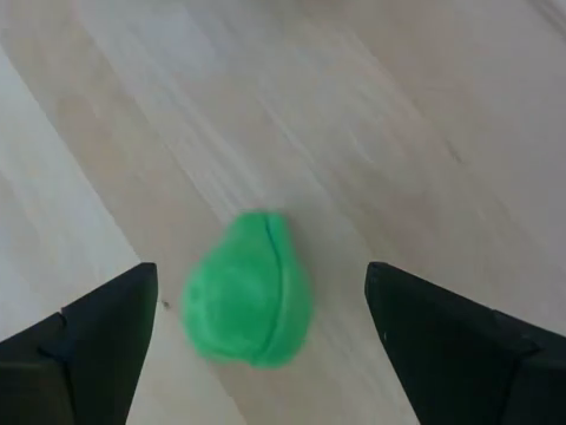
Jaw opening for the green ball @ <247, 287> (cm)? 4.7 cm
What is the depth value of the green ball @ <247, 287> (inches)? 5.1 in
